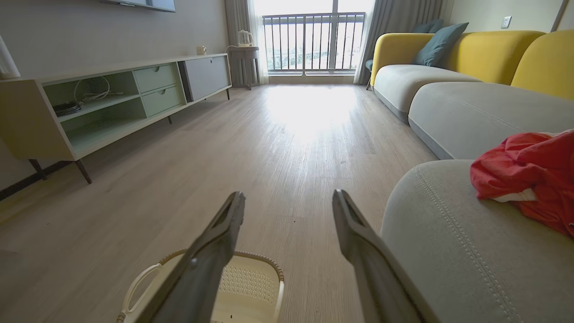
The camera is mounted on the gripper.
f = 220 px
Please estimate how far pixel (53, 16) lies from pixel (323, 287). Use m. 1.93 m
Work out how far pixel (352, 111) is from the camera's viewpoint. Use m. 2.08 m
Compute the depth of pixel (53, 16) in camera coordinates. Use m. 1.17 m
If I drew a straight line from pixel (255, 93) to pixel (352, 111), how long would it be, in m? 1.42 m
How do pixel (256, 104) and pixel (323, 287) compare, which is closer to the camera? pixel (323, 287)
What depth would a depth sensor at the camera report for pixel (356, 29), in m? 3.44 m
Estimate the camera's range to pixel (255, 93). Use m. 2.96 m
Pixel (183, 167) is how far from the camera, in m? 1.23 m
